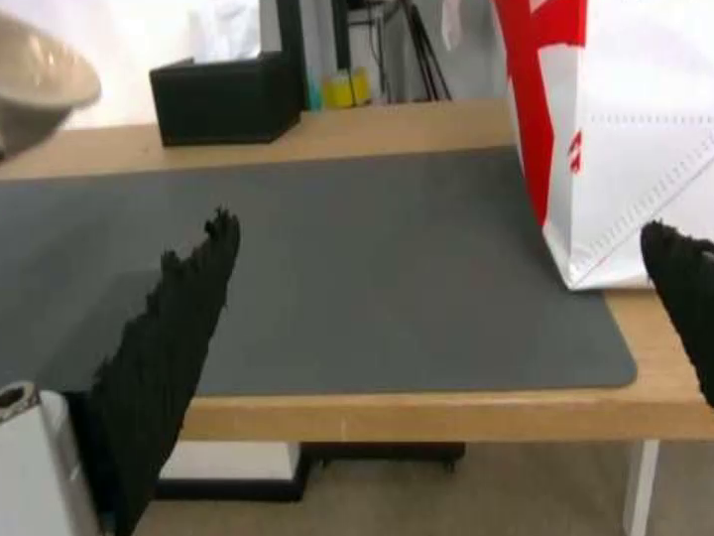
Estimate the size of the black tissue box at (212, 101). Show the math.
Actual span ≈ 23.8 cm
Edges: (155, 107), (302, 93)
Apparent span = √((302 − 155)² + (107 − 93)²) = 148 px
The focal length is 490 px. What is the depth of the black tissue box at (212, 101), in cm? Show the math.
Depth = focal length × actual span ÷ apparent span = 490 × 23.8 ÷ 148 = 78.8 cm
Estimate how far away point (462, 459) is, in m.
1.323
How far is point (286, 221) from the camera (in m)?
0.521
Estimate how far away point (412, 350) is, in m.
0.338
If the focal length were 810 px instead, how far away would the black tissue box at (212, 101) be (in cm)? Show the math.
Depth = focal length × actual span ÷ apparent span = 810 × 23.8 ÷ 148 = 130.3 cm
